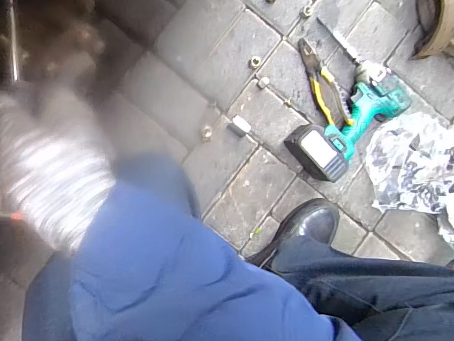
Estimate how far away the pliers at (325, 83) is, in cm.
69.3
